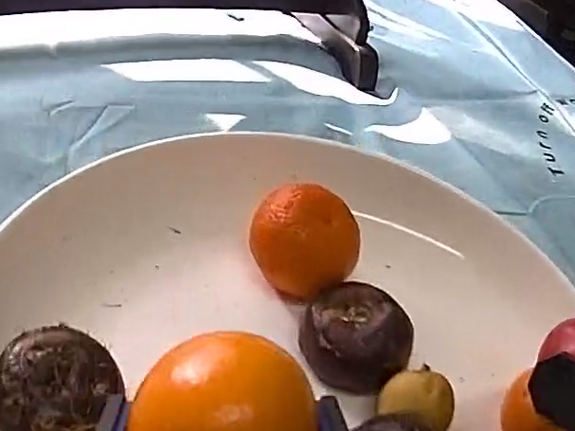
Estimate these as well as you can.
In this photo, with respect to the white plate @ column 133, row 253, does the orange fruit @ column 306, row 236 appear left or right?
right
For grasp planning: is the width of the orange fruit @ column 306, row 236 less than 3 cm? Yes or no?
no
